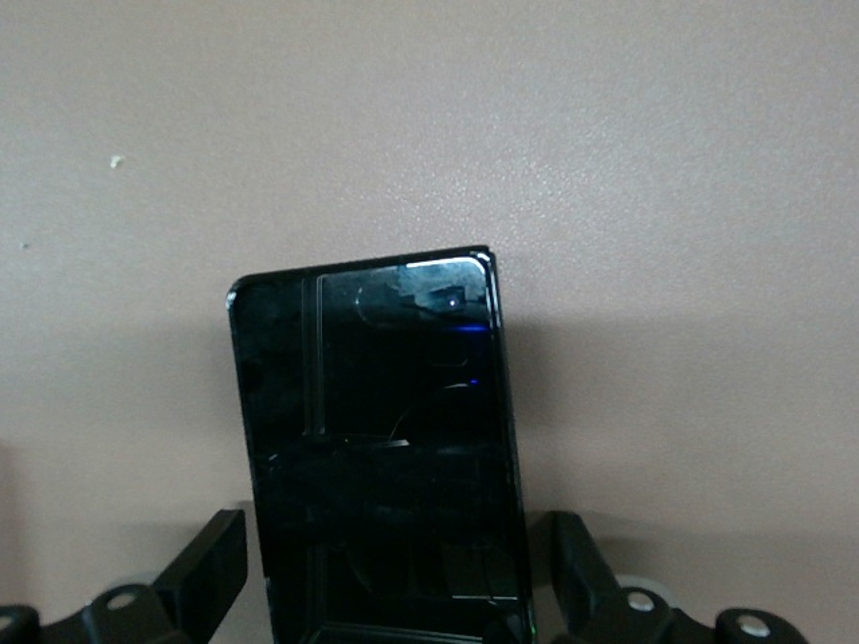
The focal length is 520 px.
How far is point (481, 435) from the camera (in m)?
0.12
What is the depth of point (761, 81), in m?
0.13
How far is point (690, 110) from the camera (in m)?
0.13
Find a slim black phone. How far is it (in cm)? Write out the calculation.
Position in the image: (373, 389)
Opposite edges: (253, 472), (514, 443)
Apparent size = √((514 − 253)² + (472 − 443)²) = 263 px
Real size ≈ 6.6 cm
Distance = focal length × real size / apparent size = 520 × 6.6 / 263 = 13.0 cm
